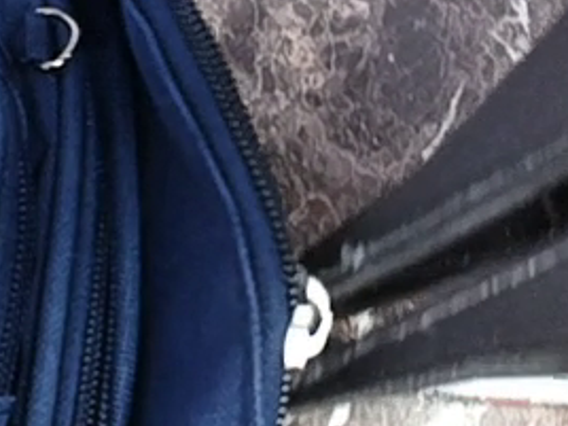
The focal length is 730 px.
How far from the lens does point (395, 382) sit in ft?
0.34

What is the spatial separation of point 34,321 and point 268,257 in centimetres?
3.9

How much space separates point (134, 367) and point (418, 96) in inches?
8.55

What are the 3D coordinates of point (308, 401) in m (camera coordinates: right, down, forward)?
(0.004, 0.029, 0.111)

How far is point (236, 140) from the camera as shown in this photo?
0.328ft

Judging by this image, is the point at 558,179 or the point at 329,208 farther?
the point at 329,208

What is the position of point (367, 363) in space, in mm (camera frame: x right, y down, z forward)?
(12, 22, 104)

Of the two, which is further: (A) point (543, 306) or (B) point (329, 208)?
(B) point (329, 208)

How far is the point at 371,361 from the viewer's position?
0.342ft

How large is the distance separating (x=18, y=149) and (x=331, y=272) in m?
0.05

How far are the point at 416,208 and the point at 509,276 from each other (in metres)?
0.02

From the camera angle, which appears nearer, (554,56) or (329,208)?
(554,56)

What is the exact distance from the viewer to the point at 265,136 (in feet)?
0.91

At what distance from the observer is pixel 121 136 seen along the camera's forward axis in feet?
0.39

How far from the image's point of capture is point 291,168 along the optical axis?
274mm

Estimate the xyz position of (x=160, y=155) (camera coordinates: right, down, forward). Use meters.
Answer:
(-0.019, -0.009, 0.113)

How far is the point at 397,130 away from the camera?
0.29 m

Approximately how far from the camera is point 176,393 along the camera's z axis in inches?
3.94

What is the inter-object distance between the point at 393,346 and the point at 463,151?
0.03 meters

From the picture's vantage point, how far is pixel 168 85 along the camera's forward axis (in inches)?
4.04
